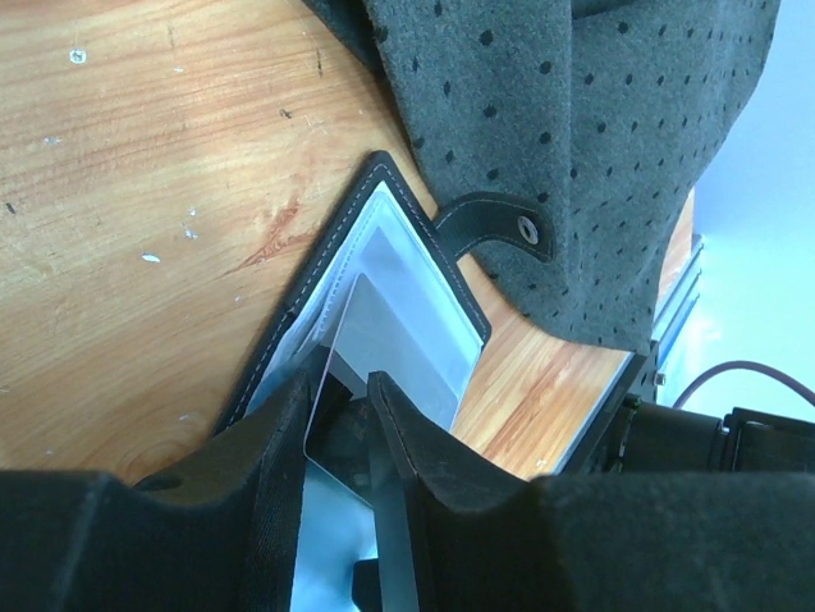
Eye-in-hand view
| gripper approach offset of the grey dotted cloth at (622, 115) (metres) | 0.134 |
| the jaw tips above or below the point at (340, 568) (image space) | above |
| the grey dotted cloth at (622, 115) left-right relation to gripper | right |
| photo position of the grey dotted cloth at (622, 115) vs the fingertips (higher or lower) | higher |
